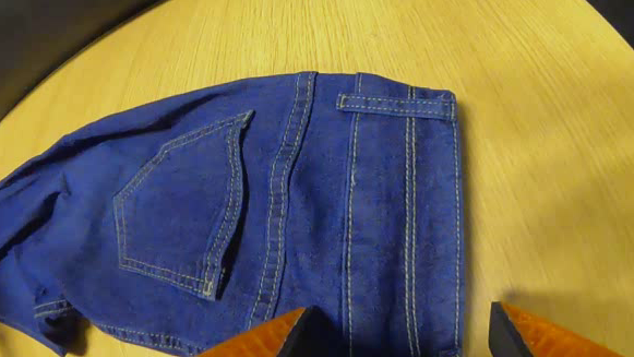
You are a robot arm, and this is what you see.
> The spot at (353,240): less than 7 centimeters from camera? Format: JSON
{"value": false}
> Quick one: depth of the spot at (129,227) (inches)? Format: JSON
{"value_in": 8.4}
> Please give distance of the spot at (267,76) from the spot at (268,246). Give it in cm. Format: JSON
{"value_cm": 11.8}
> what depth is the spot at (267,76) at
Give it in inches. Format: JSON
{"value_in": 8.4}
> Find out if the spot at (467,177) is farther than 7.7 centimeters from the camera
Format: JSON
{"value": true}
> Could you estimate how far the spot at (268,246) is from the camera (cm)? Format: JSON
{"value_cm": 17.0}
